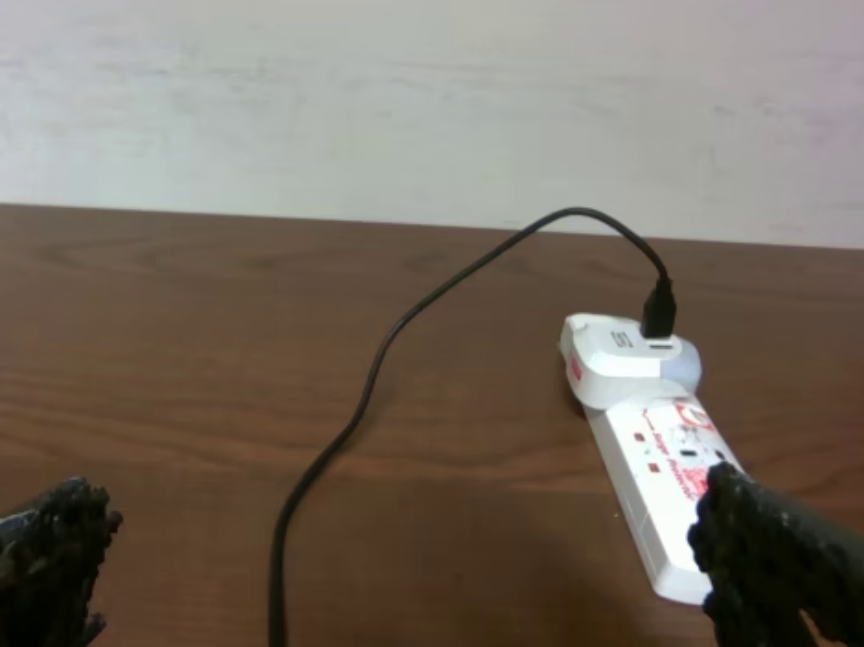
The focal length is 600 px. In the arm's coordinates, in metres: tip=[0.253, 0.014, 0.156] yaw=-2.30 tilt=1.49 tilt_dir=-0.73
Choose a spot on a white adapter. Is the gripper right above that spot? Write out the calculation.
White adapter: pixel (635, 374)
Going straight down, the gripper lands: below the image
Gap right in the image ≈ 0.140 m
Gap up in the image ≈ 0.208 m
Image right, in the arm's axes = (cos(yaw), sin(yaw)) = (cos(-2.30), sin(-2.30)) = (-0.666, -0.746)
Image up, in the arm's axes = (-sin(yaw), cos(yaw)) = (0.746, -0.666)
Move = gap right × image right + gap up × image up = 0.140 × (-0.666, -0.746) + 0.208 × (0.746, -0.666) = (0.062, -0.243) m
Target = tip + move = (0.253, 0.014) + (0.062, -0.243) = (0.315, -0.229) m
Distance to move = √(0.062² + (-0.243)²) = 0.251 m
Lined up (within 0.02 m)? 0.251 ≥ 0.02, so no
